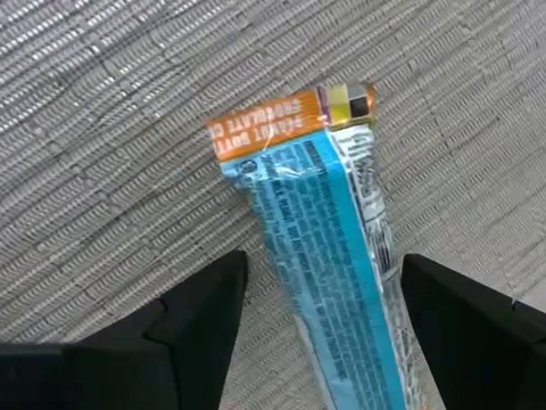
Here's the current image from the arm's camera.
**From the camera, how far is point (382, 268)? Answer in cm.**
9.4 cm

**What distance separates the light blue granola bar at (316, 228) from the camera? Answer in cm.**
8.8 cm

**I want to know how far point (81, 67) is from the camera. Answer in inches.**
3.4 in

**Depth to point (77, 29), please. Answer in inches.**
3.3 in

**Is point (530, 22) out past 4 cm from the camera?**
Yep

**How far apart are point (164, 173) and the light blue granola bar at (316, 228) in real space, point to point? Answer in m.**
0.042 m

